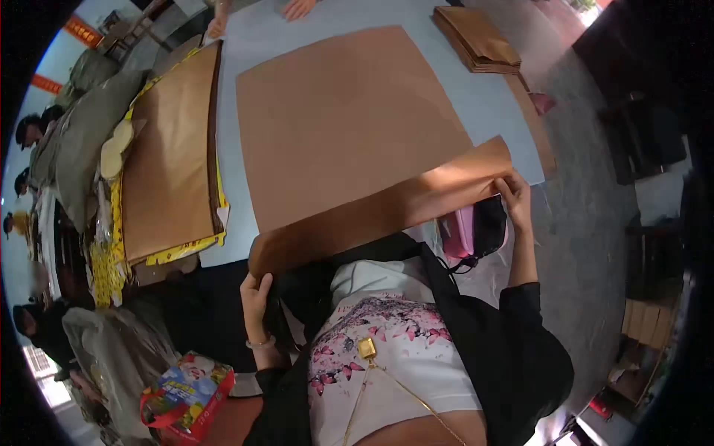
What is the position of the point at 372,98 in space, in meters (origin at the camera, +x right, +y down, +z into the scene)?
(0.050, -0.281, 0.438)

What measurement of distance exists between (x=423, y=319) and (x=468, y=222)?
0.64m

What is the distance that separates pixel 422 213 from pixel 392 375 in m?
0.26

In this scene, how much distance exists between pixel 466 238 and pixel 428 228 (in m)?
0.22

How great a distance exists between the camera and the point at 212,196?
1.520 ft

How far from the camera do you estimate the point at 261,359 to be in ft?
1.28

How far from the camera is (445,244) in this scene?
94.5 centimetres

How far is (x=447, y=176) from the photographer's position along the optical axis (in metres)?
0.29

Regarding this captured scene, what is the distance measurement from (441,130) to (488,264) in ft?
2.61

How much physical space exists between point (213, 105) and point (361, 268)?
58.5cm

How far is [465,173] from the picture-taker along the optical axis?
282 mm

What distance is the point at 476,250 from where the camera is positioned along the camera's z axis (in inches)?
29.41

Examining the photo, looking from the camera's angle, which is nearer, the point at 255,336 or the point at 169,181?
the point at 255,336

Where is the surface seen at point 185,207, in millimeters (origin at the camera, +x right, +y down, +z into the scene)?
(-421, -49, 471)

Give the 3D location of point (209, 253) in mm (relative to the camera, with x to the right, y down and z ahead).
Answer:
(-338, 64, 471)

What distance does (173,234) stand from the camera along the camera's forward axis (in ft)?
1.58

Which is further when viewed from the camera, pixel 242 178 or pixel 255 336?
pixel 242 178

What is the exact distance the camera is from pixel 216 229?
46.3 centimetres

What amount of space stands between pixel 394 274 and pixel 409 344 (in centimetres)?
22.8

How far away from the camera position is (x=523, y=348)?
33.2 centimetres
